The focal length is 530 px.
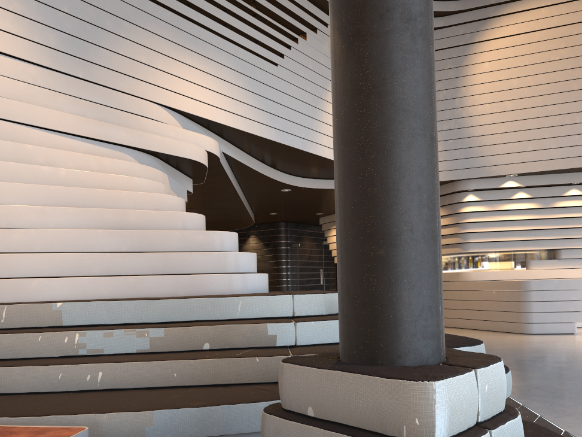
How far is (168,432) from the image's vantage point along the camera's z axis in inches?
102

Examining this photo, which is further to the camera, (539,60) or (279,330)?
(539,60)

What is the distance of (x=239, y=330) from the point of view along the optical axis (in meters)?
3.46

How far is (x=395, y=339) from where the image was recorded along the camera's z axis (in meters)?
1.72

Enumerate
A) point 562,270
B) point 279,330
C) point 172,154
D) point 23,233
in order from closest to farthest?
point 279,330 → point 23,233 → point 172,154 → point 562,270

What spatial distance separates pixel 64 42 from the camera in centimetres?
477

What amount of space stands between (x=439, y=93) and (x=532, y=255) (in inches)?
139

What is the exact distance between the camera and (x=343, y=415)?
1.62 m

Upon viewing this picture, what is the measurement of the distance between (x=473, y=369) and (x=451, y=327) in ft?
30.0

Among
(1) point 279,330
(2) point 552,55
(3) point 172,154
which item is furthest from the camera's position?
(2) point 552,55

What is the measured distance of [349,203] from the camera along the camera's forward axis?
184cm

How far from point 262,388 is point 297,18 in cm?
644

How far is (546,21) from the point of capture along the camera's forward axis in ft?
30.0

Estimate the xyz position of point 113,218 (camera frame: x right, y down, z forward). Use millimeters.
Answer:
(-1401, 3, 4169)

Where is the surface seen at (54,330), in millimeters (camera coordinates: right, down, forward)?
(-1515, 716, 3298)

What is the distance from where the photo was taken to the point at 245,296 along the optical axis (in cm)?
373

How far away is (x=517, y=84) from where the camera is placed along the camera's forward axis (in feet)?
30.3

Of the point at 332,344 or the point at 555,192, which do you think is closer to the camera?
the point at 332,344

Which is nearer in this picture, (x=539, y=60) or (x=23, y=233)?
(x=23, y=233)

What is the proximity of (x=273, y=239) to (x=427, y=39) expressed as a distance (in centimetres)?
1324

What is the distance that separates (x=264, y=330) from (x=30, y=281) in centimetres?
165

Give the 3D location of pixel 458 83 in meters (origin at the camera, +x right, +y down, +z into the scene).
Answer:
(2.94, -2.35, 9.61)

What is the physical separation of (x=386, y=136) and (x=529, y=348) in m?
6.31
